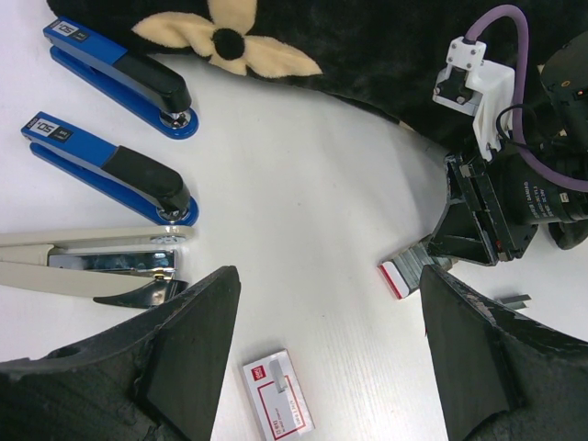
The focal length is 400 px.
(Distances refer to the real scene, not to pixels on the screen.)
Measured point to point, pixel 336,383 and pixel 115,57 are thirty-four centimetres apart.
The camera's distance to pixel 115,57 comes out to thirty-six centimetres.
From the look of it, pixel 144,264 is thirty-three centimetres from the camera.
